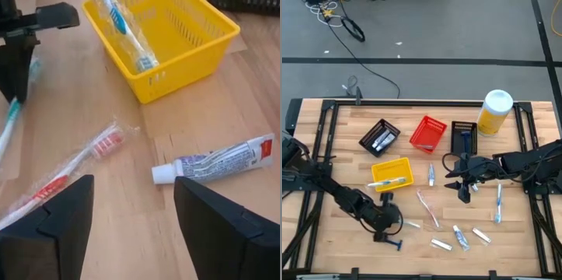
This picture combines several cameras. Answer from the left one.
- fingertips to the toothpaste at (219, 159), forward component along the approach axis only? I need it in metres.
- 0.092 metres
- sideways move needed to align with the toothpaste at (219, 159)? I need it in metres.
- right 0.074 metres
